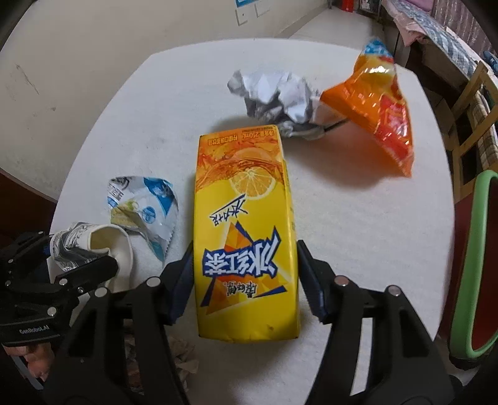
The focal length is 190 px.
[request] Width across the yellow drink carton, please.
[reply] roughly 57 millimetres
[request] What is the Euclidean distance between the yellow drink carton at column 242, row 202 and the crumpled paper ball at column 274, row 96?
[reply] approx 83 millimetres
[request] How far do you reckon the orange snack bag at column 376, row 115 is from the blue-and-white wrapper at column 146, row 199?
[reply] 179 millimetres
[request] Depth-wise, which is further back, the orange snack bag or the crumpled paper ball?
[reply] The crumpled paper ball is more distant.
